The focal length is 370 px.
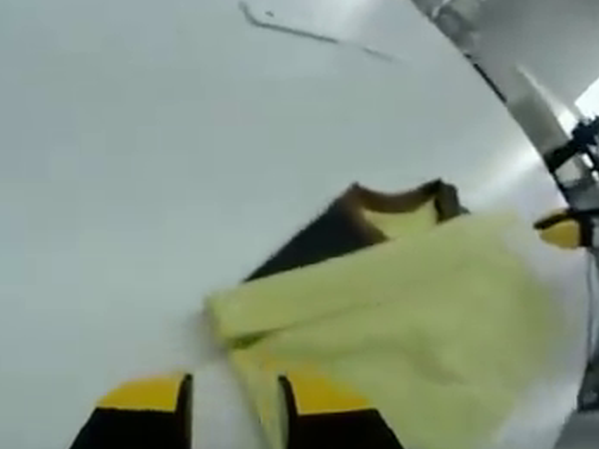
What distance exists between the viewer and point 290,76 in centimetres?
34.0

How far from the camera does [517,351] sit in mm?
307

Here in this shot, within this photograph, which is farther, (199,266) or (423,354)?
(423,354)

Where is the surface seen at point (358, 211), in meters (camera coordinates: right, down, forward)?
(0.043, -0.009, 0.268)

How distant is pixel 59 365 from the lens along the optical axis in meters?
0.13

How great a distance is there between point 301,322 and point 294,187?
0.340ft

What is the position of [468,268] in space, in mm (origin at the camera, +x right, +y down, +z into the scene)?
(156, 39, 308)

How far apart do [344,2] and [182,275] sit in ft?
2.02

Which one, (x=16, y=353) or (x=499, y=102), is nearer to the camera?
(x=16, y=353)

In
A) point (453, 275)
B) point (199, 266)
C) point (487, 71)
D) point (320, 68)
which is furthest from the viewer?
point (487, 71)

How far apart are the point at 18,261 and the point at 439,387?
27.5cm

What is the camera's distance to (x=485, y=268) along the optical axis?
32.8 centimetres

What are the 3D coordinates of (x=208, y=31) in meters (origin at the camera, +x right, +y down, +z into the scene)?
(-0.084, -0.191, 0.319)

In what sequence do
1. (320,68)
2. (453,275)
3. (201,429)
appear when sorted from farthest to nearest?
(320,68) → (453,275) → (201,429)

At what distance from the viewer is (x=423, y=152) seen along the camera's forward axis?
1.300ft

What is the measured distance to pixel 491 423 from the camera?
0.804 ft

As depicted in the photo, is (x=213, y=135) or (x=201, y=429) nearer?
(x=201, y=429)

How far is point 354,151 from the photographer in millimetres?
324

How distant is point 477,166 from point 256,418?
0.44 metres

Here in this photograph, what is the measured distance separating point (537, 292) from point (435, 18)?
3643 millimetres

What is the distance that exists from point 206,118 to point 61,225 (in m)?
0.13

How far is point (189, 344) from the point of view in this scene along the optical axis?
168mm

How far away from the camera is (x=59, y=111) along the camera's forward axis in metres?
0.19
